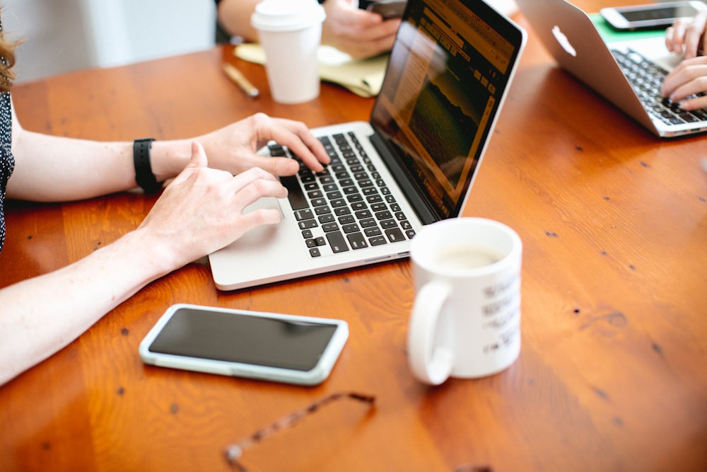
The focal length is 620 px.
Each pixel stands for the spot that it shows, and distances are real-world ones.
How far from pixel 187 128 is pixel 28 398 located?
62cm

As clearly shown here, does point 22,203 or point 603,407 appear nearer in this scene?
point 603,407

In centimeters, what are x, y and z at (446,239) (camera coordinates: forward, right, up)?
(59, 9, 0)

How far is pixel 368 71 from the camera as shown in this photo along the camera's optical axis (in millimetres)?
1250

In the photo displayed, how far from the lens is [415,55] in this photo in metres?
0.93

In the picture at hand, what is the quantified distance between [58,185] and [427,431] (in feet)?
2.24

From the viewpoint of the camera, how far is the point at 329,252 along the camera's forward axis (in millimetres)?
760

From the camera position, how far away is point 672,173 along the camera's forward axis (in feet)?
2.89

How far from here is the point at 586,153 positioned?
3.12ft

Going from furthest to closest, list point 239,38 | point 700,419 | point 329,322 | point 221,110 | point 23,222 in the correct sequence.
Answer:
point 239,38 > point 221,110 > point 23,222 > point 329,322 > point 700,419

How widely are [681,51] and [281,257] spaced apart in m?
0.84

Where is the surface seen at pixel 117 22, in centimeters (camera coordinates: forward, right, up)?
(268, -102, 91)

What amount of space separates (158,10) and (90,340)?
7.84 ft

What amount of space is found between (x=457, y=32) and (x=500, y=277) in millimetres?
388

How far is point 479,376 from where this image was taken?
1.93 feet

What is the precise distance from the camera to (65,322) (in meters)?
0.66

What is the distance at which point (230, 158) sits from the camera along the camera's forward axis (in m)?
0.94

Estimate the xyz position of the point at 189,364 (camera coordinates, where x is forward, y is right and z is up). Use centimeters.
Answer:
(62, -16, -13)

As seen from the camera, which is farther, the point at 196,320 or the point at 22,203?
the point at 22,203

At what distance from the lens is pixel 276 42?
1.14 metres

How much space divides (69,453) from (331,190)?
1.58ft

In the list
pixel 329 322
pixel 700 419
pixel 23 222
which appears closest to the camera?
pixel 700 419

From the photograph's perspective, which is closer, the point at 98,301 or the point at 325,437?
the point at 325,437
